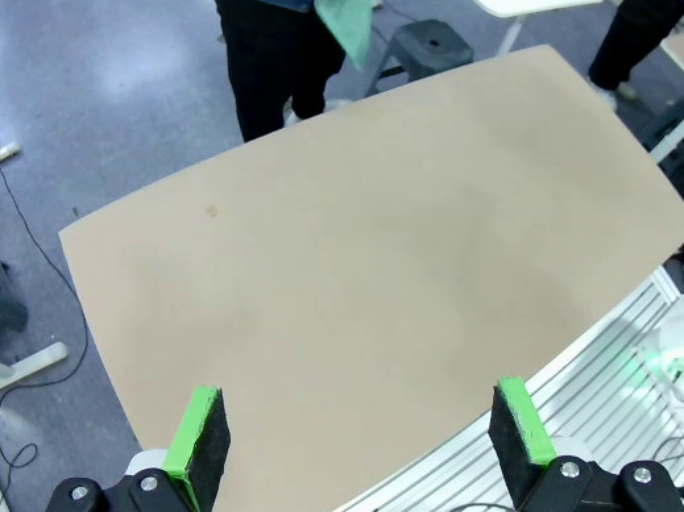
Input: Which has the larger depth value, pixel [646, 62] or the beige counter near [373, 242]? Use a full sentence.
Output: Of pixel [646, 62] and the beige counter near [373, 242], the more remote from the camera is pixel [646, 62].
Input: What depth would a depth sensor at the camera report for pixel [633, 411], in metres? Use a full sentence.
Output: As far as I can tell, pixel [633, 411] is 0.85 m from the camera.
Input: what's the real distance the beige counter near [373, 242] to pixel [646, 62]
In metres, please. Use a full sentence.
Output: The straight-line distance between the beige counter near [373, 242] and pixel [646, 62] is 2.95 m.
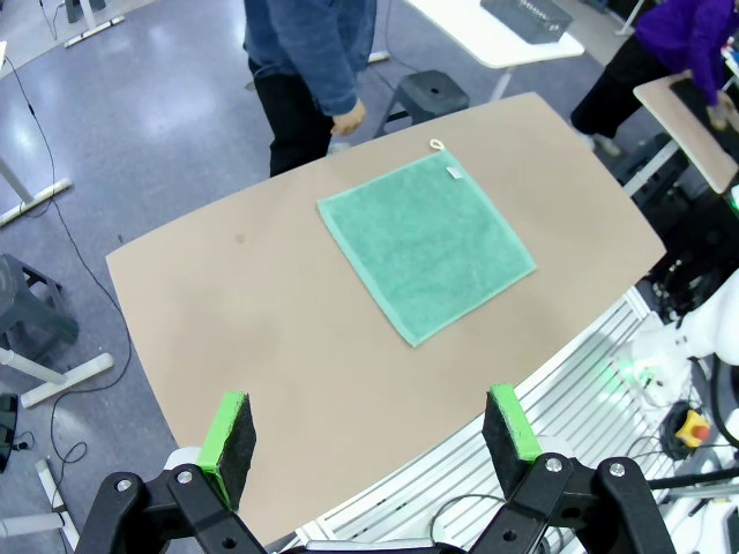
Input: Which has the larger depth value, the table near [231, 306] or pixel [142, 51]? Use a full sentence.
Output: Of the table near [231, 306] and pixel [142, 51], the more remote from the camera is pixel [142, 51].
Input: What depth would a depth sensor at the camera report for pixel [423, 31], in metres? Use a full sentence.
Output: As far as I can tell, pixel [423, 31] is 2.54 m from the camera.
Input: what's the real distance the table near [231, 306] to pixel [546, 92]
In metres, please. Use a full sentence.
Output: The straight-line distance between the table near [231, 306] and pixel [546, 92] is 2.65 m.
